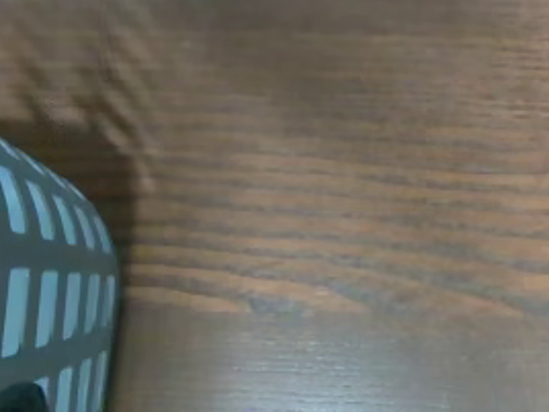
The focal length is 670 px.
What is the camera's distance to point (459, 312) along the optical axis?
1.043ft

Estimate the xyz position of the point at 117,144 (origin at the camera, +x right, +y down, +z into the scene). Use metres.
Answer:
(-0.078, -0.031, 0.351)

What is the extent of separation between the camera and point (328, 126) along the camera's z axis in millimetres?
338

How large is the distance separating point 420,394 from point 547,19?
0.202 meters

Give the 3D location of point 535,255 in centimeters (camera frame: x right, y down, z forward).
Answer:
(12.9, 2.4, 31.6)

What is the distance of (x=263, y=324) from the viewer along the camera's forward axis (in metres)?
0.330

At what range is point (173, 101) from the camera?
350 mm

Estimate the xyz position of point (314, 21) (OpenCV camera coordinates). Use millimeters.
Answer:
(21, -96, 345)

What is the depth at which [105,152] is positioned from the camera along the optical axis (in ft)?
1.154

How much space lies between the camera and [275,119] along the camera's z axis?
0.342m

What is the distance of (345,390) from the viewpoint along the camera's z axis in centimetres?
32.1

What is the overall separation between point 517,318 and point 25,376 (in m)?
0.216

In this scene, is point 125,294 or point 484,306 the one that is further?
point 125,294

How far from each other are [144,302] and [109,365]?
0.034 m

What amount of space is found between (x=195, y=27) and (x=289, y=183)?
0.317ft

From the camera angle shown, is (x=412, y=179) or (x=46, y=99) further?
(x=46, y=99)

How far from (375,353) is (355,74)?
0.140 m

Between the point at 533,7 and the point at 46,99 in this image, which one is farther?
the point at 46,99

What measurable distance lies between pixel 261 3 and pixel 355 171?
0.102 meters

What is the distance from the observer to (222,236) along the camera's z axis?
0.338 metres

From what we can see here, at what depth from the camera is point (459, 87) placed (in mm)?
331
